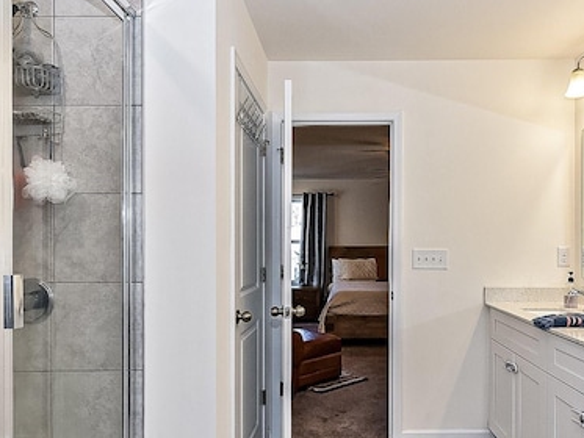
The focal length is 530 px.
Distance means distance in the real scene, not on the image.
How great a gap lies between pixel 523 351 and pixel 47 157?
222 centimetres

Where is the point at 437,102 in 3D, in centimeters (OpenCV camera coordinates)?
(90, -71, 323)

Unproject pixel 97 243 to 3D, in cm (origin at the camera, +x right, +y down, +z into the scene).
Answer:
(-64, 9, 182)

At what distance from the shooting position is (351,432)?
130 inches

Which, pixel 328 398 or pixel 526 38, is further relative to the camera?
pixel 328 398

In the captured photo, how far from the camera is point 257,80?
2.93 m

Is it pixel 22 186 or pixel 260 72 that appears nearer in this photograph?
pixel 22 186

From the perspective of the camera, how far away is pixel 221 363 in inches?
79.1

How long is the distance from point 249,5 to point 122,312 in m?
1.57

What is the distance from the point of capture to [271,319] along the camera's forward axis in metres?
3.25

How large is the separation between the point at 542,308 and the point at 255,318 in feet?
5.22

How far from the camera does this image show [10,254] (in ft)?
4.54

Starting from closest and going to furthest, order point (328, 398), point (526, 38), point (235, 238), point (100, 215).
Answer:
point (100, 215), point (235, 238), point (526, 38), point (328, 398)

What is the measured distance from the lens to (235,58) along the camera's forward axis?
2.30 m

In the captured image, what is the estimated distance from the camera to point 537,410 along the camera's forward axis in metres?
2.30

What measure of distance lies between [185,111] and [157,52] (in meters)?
0.24

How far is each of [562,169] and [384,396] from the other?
2.19 meters

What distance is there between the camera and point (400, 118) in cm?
324

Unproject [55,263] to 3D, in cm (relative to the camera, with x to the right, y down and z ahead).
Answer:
(-69, 14, 163)

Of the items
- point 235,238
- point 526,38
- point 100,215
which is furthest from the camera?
point 526,38

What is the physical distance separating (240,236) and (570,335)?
146 cm

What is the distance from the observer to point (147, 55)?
199 cm

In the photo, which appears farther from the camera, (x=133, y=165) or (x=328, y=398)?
(x=328, y=398)
